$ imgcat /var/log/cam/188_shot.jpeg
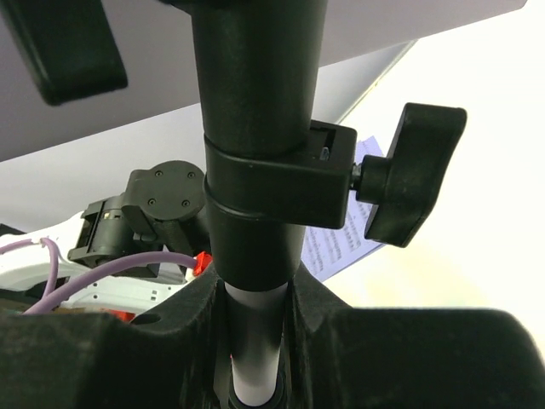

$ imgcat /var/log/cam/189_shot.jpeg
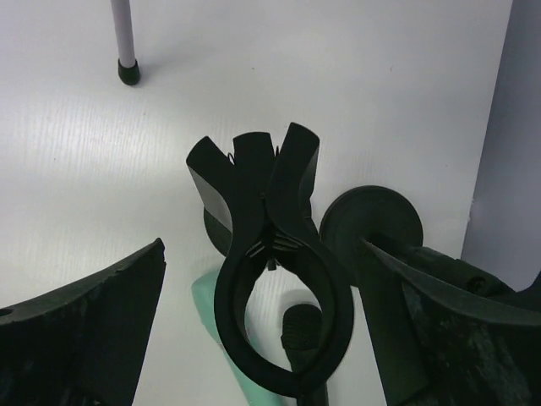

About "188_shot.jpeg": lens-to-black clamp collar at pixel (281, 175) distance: 0.071 m
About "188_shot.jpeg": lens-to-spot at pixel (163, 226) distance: 0.268 m
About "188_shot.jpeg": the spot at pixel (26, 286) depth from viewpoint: 0.409 m
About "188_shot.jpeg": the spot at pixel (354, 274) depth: 0.531 m
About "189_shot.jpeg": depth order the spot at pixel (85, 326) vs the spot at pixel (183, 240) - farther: the spot at pixel (183, 240)
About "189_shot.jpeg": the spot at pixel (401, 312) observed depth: 0.096 m
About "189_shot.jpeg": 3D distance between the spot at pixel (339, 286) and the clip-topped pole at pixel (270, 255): 0.032 m
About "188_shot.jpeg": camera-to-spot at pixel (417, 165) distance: 0.078 m
